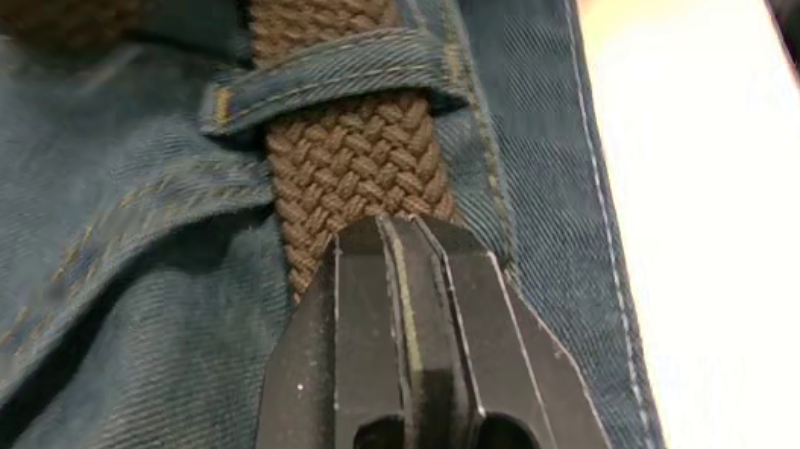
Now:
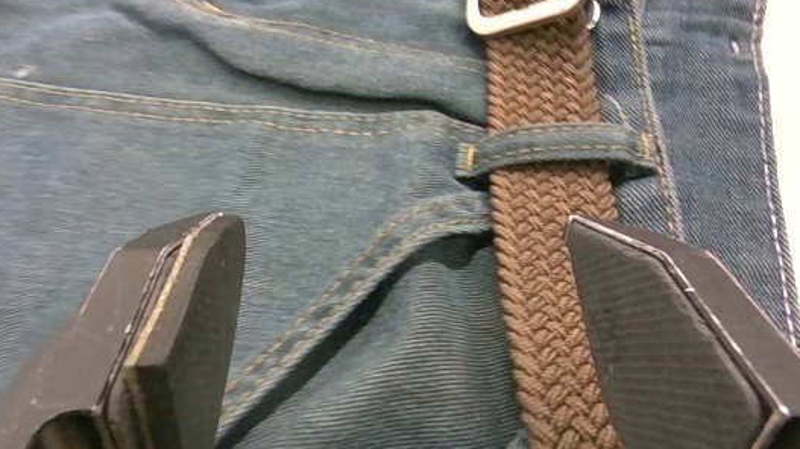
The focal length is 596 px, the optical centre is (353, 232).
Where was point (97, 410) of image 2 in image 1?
on the gripper
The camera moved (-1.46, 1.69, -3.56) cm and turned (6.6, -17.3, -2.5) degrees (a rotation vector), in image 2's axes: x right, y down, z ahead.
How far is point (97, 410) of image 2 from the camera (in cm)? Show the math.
Match in image 1: it moves with the camera, so can't triangulate
Estimated depth ≈ 5.5 cm
